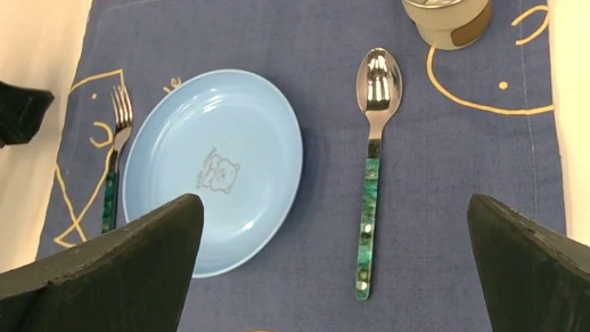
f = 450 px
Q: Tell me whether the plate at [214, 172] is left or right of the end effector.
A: Easy: left.
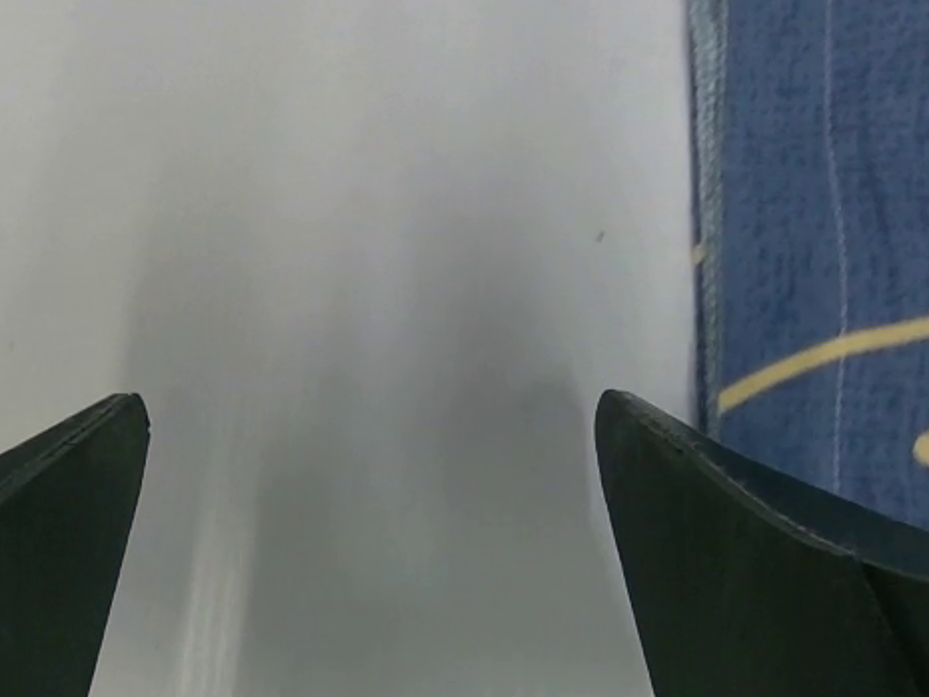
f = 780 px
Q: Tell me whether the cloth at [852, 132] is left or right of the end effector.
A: Easy: right.
